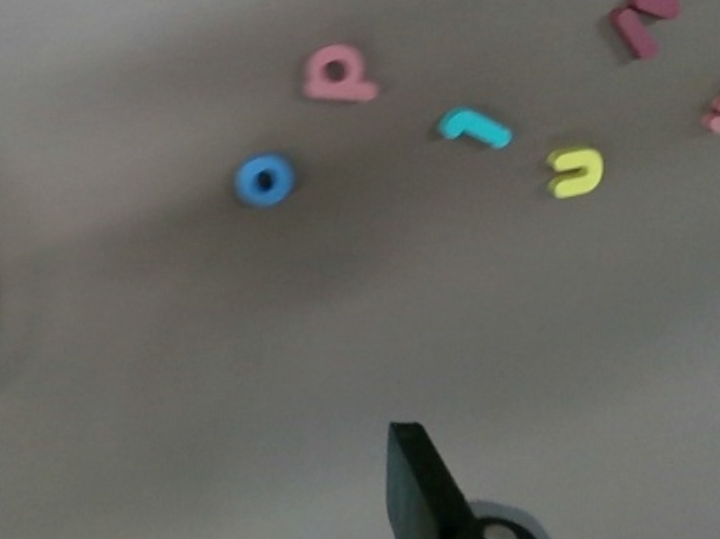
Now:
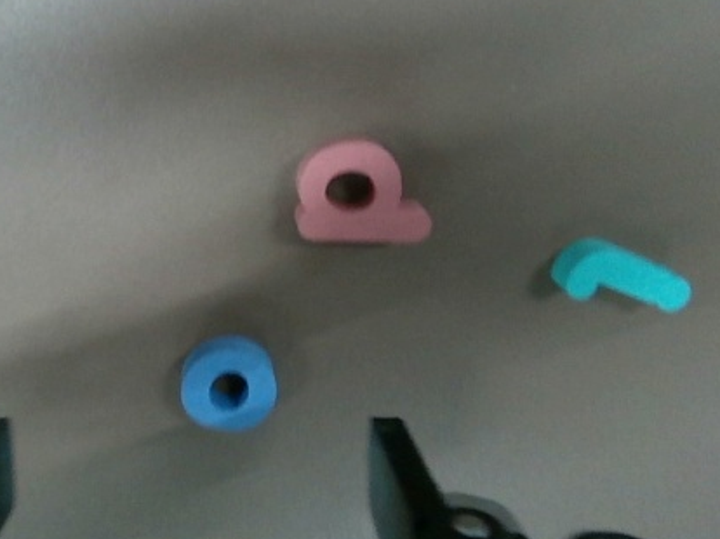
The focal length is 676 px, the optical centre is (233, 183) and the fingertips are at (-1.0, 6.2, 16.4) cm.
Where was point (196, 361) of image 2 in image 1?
[247, 164]
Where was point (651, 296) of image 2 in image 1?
[489, 138]
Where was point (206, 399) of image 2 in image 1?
[249, 188]
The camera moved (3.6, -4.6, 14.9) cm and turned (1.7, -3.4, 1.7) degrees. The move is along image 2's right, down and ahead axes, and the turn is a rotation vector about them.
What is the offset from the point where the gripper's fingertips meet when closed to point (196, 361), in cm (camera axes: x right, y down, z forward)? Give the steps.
Same point in image 1: (247, 164)
Lens distortion: small
Corrected for the turn = (247, 164) rotated by (-1.7, 3.4, -1.7) degrees = (287, 183)
Shift in y = 183 - 361 = -178 px
Pixels from centre = 183 - 183 = 0 px
Depth = (focal length * move down - pixels from centre * move ahead) / shift = (676 * (-4.6) - 0 * 14.9) / (-178) = (-3109.6 - 0) / (-178) = -3109.6 / (-178) = 17.5 cm
Right of the camera = (x - centre x) * depth / focal length = (196 - 233) * 17.5 / 676 = -1.0 cm
Down from the camera = (y - centre y) * depth / focal length = (361 - 183) * 17.5 / 676 = 4.6 cm
Offset = (right, down, depth) - fingertips = (-1.0, 4.6, 17.5) - (-1.0, 6.2, 16.4) = (0.0, -1.6, 1.1) cm
If I closed now, would that point be between the fingertips? maybe
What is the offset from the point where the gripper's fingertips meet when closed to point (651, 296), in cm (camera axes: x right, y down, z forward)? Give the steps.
Same point in image 1: (489, 138)
Lens distortion: small
Corrected for the turn = (489, 138) rotated by (-1.7, 3.4, -1.7) degrees = (534, 149)
Shift in y = 149 - 296 = -147 px
Pixels from centre = 149 - 183 = -34 px
Depth = (focal length * move down - pixels from centre * move ahead) / shift = (676 * (-4.6) - (-34) * 14.9) / (-147) = (-3109.6 - (-506.6)) / (-147) = -2603 / (-147) = 17.7 cm
Right of the camera ~ 11.1 cm
Down from the camera ~ 3.0 cm
Offset = (right, down, depth) - fingertips = (11.1, 3.0, 17.7) - (-1.0, 6.2, 16.4) = (12.1, -3.2, 1.3) cm
If I closed now, would that point be between the fingertips? no
